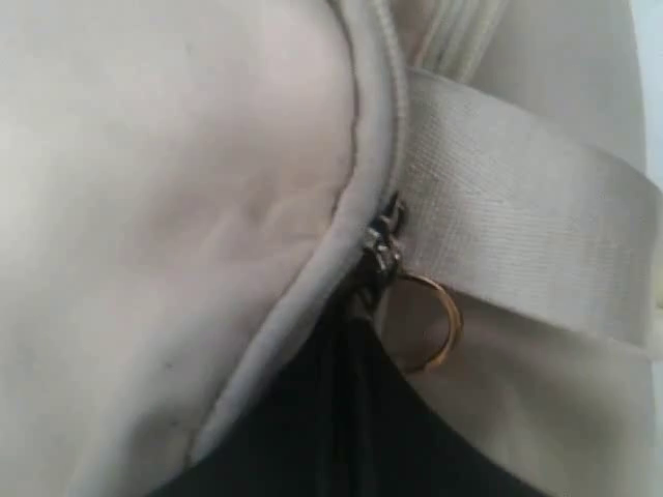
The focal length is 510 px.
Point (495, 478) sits 6.2 centimetres from the camera.
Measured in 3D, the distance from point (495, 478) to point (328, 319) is 5.7 centimetres.
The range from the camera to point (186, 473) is 6.3 centimetres.
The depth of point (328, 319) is 11.4 centimetres.
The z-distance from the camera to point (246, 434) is 7.3 centimetres.
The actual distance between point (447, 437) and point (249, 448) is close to 2.8 centimetres.
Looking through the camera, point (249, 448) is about 6.9 centimetres away.
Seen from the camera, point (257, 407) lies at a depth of 8.1 centimetres.
